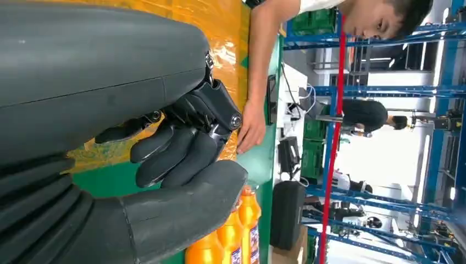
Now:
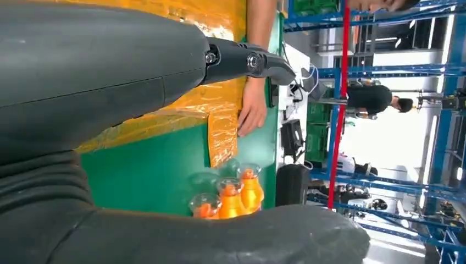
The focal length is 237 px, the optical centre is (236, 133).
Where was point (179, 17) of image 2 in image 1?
hidden
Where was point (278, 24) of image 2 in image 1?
[278, 45]
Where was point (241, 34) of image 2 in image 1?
[243, 56]
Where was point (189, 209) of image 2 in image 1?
hidden
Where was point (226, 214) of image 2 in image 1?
[223, 231]
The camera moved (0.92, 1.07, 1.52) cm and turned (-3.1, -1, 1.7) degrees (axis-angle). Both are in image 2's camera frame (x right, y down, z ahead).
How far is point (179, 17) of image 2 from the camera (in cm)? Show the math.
Match in image 1: hidden, so can't triangulate
Depth by eye: about 41.4 cm
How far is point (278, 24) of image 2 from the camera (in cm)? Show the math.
Match in image 1: (278, 45)
Lens distortion: small
With the camera's turn undone = (278, 45) rotated by (3.1, 1, -1.7) degrees = (280, 28)
Shift in y = 28 - 24 = 4 px, too small to triangulate
Depth by eye: about 82.8 cm
